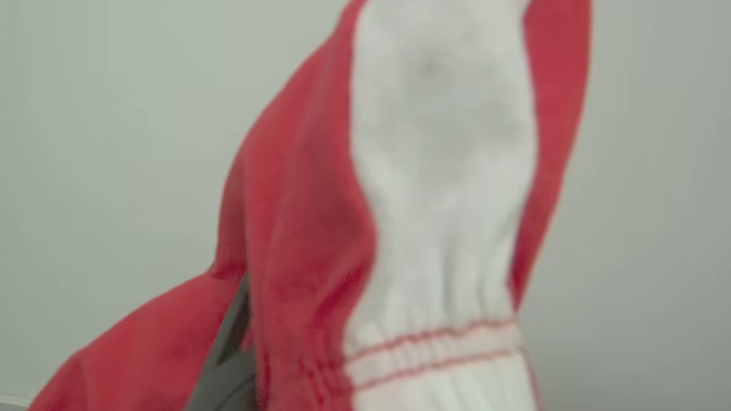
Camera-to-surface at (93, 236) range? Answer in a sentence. The camera is separated from the surface at (93, 236) by 628 millimeters.
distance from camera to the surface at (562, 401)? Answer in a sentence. Seen from the camera, the surface at (562, 401) lies at a depth of 670 millimeters.
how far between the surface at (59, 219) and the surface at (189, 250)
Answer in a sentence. In the real scene, the surface at (59, 219) and the surface at (189, 250) are separated by 168 millimeters, point to point.
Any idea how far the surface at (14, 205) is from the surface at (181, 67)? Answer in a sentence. Going straight from the surface at (14, 205) to the surface at (181, 67) covers 283 millimeters.
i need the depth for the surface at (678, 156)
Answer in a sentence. The estimated depth of the surface at (678, 156) from the camera is 579 millimeters.
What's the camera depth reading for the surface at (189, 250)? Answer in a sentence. The image puts the surface at (189, 250) at a depth of 629 millimeters.
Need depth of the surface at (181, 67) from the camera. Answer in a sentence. The range from the camera to the surface at (181, 67) is 567 millimeters.
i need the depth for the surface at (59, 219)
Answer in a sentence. The camera sees the surface at (59, 219) at a depth of 622 millimeters.
